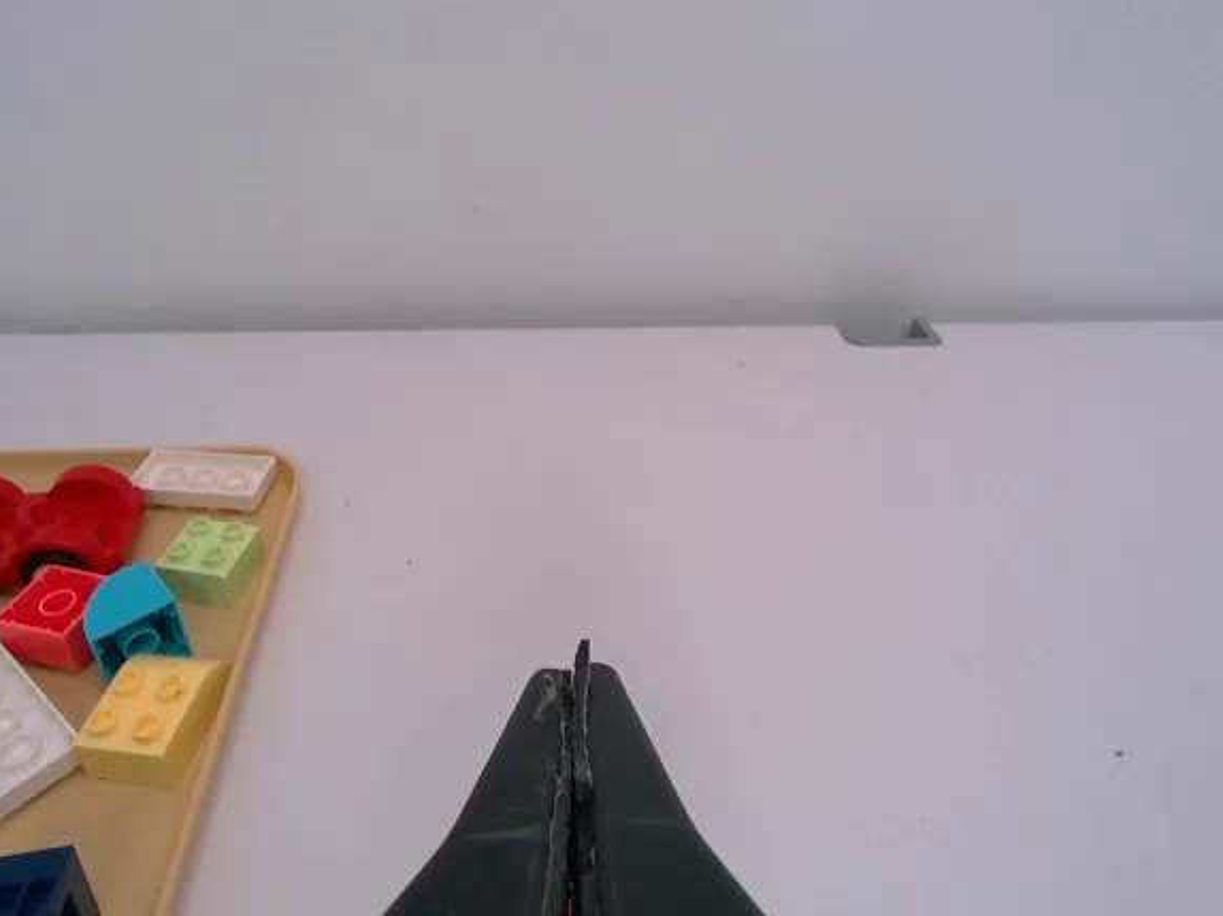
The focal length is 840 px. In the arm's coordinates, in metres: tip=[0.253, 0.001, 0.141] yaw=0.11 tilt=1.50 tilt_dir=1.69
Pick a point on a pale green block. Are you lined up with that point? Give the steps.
Pale green block: pixel (212, 563)
Spot straight below the gripper: below the image
Error right in the image ≈ -0.147 m
Error up in the image ≈ 0.202 m
Image right, in the arm's axes = (cos(yaw), sin(yaw)) = (cos(0.11), sin(0.11)) = (0.994, 0.110)
Image up, in the arm's axes = (-sin(yaw), cos(yaw)) = (-0.110, 0.994)
Move = error right × image right + error up × image up = -0.147 × (0.994, 0.110) + 0.202 × (-0.110, 0.994) = (-0.168, 0.185) m
New position = tip + move = (0.253, 0.001) + (-0.168, 0.185) = (0.085, 0.186) m
Length of the move = √((-0.168)² + 0.185²) = 0.250 m
Lined up (within 0.02 m)? 0.250 ≥ 0.02, so no
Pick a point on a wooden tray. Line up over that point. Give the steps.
Wooden tray: pixel (131, 831)
Spot straight below the gripper: below the image
Error right in the image ≈ -0.141 m
Error up in the image ≈ 0.099 m
Image right, in the arm's axes = (cos(yaw), sin(yaw)) = (cos(0.11), sin(0.11)) = (0.994, 0.110)
Image up, in the arm's axes = (-sin(yaw), cos(yaw)) = (-0.110, 0.994)
Move = error right × image right + error up × image up = -0.141 × (0.994, 0.110) + 0.099 × (-0.110, 0.994) = (-0.151, 0.083) m
New position = tip + move = (0.253, 0.001) + (-0.151, 0.083) = (0.102, 0.084) m
Length of the move = √((-0.151)² + 0.083²) = 0.172 m
Already lined up (within 0.02 m)? 0.172 ≥ 0.02, so no
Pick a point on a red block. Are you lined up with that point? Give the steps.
Red block: pixel (41, 623)
Spot straight below the gripper: below the image
Error right in the image ≈ -0.197 m
Error up in the image ≈ 0.164 m
Image right, in the arm's axes = (cos(yaw), sin(yaw)) = (cos(0.11), sin(0.11)) = (0.994, 0.110)
Image up, in the arm's axes = (-sin(yaw), cos(yaw)) = (-0.110, 0.994)
Move = error right × image right + error up × image up = -0.197 × (0.994, 0.110) + 0.164 × (-0.110, 0.994) = (-0.214, 0.141) m
New position = tip + move = (0.253, 0.001) + (-0.214, 0.141) = (0.039, 0.142) m
Length of the move = √((-0.214)² + 0.141²) = 0.256 m
Lined up (within 0.02 m)? 0.256 ≥ 0.02, so no
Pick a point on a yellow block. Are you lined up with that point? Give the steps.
Yellow block: pixel (141, 735)
Spot straight below the gripper: below the image
Error right in the image ≈ -0.141 m
Error up in the image ≈ 0.118 m
Image right, in the arm's axes = (cos(yaw), sin(yaw)) = (cos(0.11), sin(0.11)) = (0.994, 0.110)
Image up, in the arm's axes = (-sin(yaw), cos(yaw)) = (-0.110, 0.994)
Move = error right × image right + error up × image up = -0.141 × (0.994, 0.110) + 0.118 × (-0.110, 0.994) = (-0.153, 0.102) m
New position = tip + move = (0.253, 0.001) + (-0.153, 0.102) = (0.100, 0.103) m
Length of the move = √((-0.153)² + 0.102²) = 0.184 m
Lined up (within 0.02 m)? 0.184 ≥ 0.02, so no
